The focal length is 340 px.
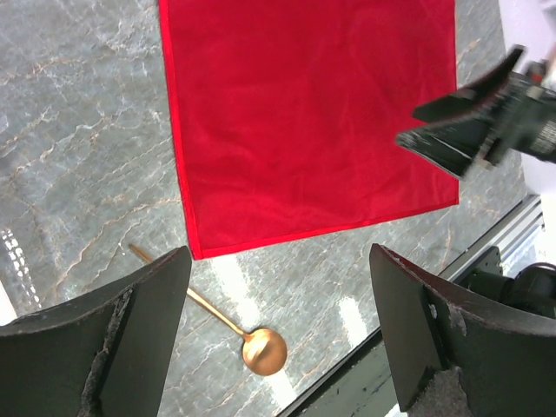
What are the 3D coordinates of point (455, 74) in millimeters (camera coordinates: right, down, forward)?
(283, -223, 553)

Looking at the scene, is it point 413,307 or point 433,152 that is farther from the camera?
point 433,152

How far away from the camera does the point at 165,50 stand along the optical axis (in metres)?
0.318

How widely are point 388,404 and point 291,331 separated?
0.234m

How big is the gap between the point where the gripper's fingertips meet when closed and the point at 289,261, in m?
0.261

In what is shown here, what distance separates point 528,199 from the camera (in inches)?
28.55

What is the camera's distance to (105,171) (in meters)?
0.298

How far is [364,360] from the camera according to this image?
1.596 feet

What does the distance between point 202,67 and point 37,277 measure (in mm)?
240

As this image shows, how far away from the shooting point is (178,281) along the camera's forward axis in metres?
0.131

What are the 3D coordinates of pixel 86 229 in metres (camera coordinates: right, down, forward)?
(-0.170, 0.017, 0.293)

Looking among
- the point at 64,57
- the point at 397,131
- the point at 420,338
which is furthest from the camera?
the point at 397,131

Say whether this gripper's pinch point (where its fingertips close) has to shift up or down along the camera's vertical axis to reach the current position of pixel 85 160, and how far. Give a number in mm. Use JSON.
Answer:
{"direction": "up", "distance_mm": 61}

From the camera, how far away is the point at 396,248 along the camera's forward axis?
507mm

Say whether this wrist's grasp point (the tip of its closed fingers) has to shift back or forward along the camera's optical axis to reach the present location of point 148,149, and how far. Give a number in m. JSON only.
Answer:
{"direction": "forward", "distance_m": 0.166}

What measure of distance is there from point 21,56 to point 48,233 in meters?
0.140

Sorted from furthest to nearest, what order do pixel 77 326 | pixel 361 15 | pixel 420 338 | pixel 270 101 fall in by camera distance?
pixel 361 15 → pixel 270 101 → pixel 420 338 → pixel 77 326

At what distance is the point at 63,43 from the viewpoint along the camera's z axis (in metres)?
0.276

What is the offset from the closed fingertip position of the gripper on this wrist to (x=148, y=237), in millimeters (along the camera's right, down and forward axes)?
(-126, 7, 171)

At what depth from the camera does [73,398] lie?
0.068 meters

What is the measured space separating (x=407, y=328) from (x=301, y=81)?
349mm

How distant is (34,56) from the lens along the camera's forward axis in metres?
0.266

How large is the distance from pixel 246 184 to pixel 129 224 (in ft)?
0.406

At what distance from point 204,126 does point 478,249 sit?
1.794 feet

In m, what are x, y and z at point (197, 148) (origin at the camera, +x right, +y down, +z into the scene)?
(-0.085, -0.062, 0.340)

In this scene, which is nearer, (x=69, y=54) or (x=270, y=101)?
(x=69, y=54)
